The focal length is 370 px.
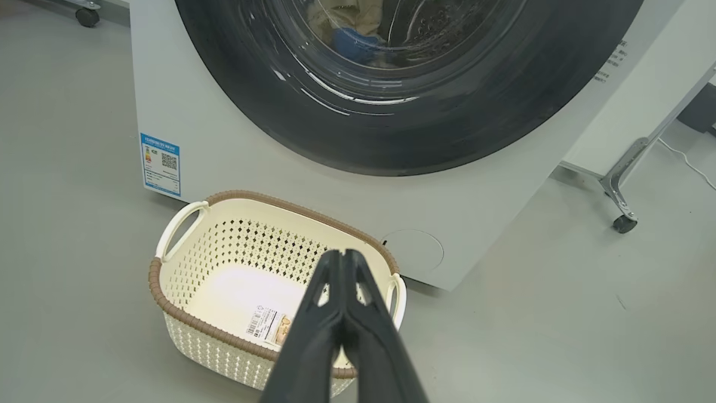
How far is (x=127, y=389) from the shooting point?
414mm

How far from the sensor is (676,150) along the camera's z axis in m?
2.12

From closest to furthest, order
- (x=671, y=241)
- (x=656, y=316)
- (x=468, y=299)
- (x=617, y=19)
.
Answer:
(x=617, y=19) → (x=468, y=299) → (x=656, y=316) → (x=671, y=241)

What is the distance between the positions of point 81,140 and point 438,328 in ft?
2.52

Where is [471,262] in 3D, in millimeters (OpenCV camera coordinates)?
(186, 100, 610)

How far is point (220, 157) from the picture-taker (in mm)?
555

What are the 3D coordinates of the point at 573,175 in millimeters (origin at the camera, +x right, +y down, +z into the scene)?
(750, -89, 1312)

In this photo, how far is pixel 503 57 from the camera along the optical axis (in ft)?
1.32

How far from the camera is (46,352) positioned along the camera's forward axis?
413mm

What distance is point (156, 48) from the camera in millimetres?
465

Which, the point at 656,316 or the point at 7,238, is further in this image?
the point at 656,316

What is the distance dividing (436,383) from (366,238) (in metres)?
0.24

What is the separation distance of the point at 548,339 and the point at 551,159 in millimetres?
391

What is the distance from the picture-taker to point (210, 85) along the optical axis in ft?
1.59

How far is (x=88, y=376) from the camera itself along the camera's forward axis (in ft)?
1.34

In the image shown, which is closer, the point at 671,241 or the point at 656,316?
the point at 656,316

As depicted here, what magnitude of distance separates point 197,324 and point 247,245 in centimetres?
20.9

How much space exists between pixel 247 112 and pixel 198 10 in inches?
4.93

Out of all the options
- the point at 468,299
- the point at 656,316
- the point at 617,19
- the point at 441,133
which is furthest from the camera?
the point at 656,316

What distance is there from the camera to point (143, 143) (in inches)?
22.24

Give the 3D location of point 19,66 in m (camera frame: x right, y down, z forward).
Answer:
(-0.804, -0.325, 0.818)

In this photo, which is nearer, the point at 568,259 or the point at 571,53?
the point at 571,53

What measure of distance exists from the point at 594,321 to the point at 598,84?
568 millimetres
